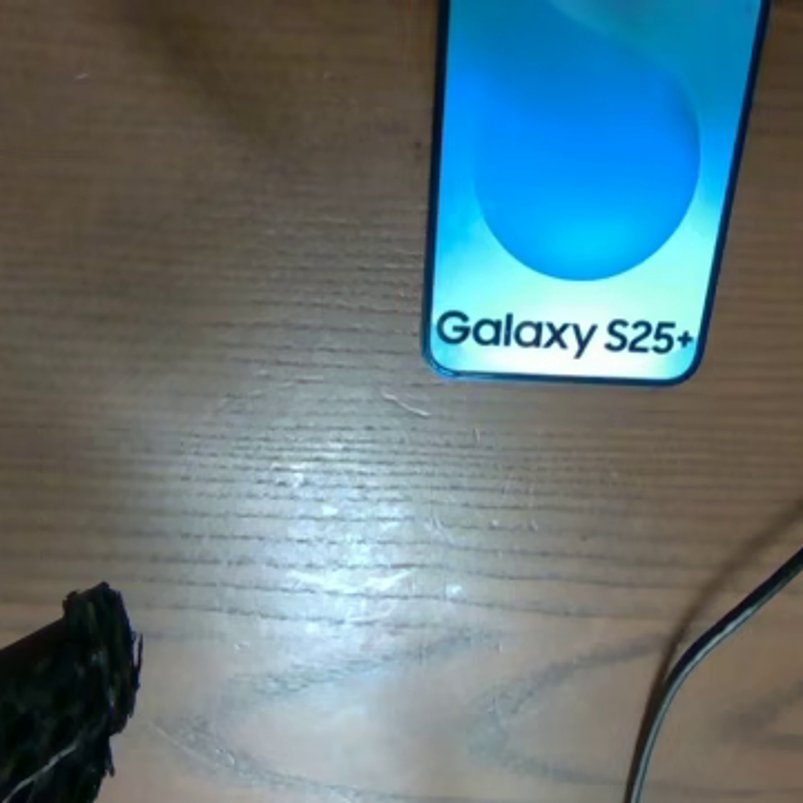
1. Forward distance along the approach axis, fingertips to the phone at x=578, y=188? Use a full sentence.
Looking down the gripper's axis, the fingertips are behind the phone at x=578, y=188 by 0.109 m.
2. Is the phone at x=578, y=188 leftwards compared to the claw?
no
